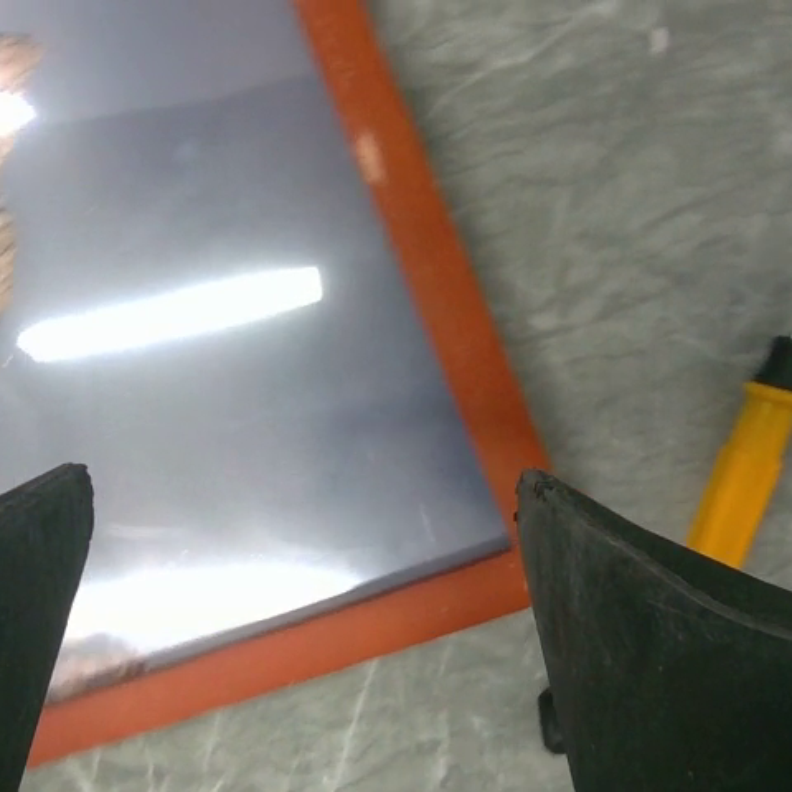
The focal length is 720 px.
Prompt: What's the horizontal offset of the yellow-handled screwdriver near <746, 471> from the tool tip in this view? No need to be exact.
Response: 14 cm right.

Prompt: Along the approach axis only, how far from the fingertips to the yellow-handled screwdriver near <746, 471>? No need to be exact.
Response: ~4 cm.

